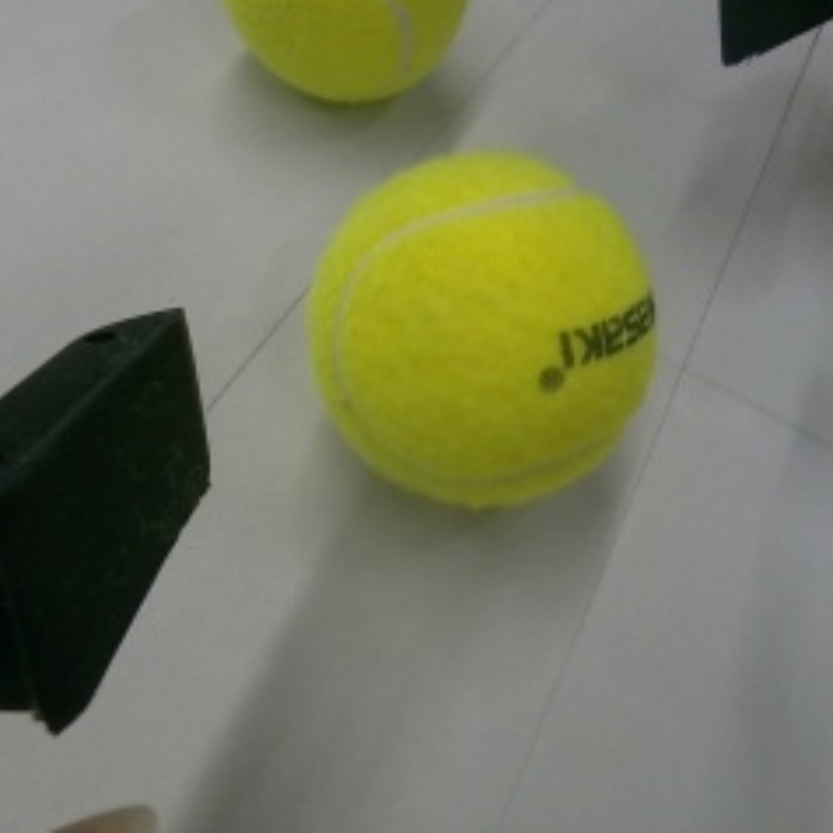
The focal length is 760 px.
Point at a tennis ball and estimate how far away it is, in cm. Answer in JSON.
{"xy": [477, 302], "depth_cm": 11.7}
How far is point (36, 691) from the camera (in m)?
0.07
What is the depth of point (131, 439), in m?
0.08
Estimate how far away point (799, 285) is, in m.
0.23
